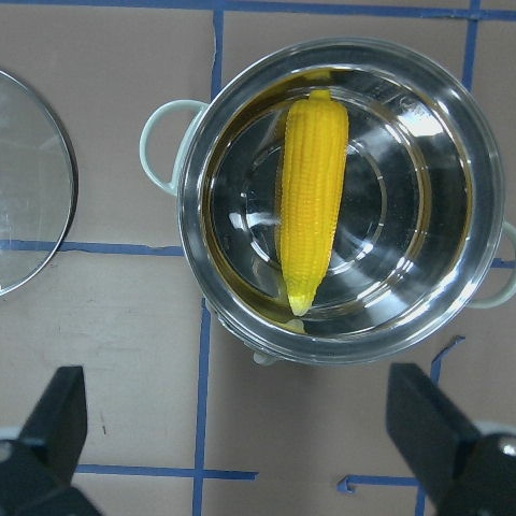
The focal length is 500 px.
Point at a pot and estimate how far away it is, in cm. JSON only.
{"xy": [423, 225], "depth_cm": 41.5}
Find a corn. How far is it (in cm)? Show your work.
Pixel: (315, 144)
Edge pixels: (280, 200), (338, 205)
Span in the image = sqrt((338 - 280)^2 + (205 - 200)^2) = 58 px
True span: about 4.9 cm
Depth = focal length * true span / span in the image = 500 * 4.9 / 58 = 42.2 cm
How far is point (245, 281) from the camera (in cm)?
45.8
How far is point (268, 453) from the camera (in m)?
0.531
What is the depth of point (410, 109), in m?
0.381
